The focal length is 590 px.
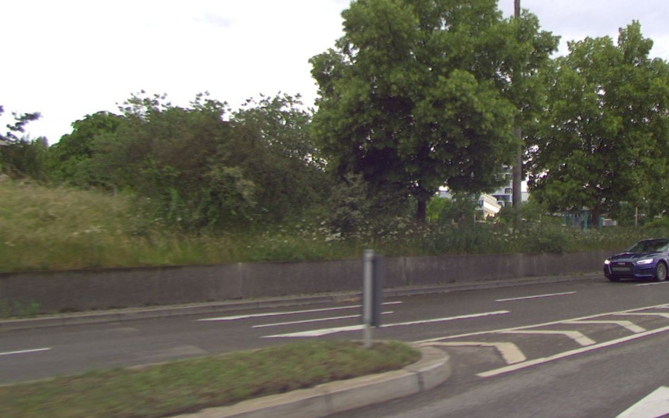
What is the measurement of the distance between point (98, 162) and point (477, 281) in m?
15.2

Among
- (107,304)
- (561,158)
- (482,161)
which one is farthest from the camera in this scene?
(561,158)

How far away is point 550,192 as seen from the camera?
954 inches

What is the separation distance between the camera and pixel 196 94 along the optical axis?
24469mm

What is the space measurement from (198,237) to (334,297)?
3591 millimetres

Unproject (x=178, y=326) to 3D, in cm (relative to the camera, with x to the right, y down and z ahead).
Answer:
(-266, 195, 1041)

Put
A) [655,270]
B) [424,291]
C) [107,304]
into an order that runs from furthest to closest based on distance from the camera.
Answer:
[655,270] → [424,291] → [107,304]

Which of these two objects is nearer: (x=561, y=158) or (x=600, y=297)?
(x=600, y=297)

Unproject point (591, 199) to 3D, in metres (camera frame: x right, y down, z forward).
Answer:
(10.83, -0.38, 23.73)

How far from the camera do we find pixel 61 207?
15.0 meters

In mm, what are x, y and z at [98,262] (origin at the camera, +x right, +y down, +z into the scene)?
(-4927, 1085, 12974)

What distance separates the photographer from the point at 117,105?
23.1 meters

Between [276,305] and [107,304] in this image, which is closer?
[107,304]

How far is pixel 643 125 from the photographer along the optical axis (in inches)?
924

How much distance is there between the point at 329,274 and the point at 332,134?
458cm

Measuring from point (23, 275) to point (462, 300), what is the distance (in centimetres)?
900

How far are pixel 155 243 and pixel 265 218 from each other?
3496 mm

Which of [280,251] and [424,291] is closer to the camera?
[280,251]

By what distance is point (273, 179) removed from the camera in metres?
16.9

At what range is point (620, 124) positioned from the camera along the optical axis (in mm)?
22857

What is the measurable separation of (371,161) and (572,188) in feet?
30.1

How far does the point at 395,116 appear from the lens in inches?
719

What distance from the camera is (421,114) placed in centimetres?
1688
